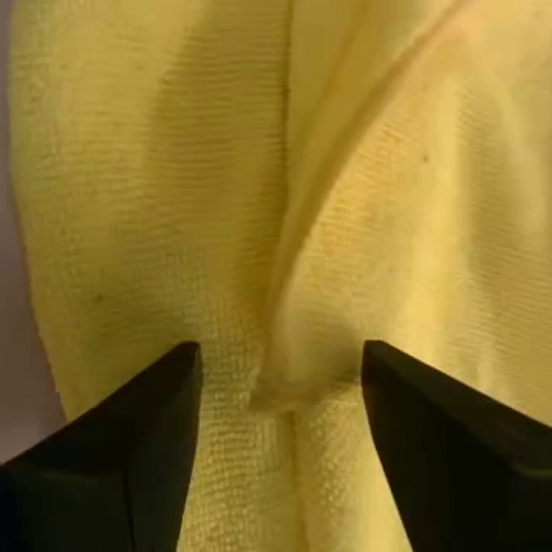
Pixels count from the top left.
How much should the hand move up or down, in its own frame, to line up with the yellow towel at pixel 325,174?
up: 3.7 cm

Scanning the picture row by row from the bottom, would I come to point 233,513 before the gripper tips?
yes

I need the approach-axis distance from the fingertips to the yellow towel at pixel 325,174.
2.1 cm

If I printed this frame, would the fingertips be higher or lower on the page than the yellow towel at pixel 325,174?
lower

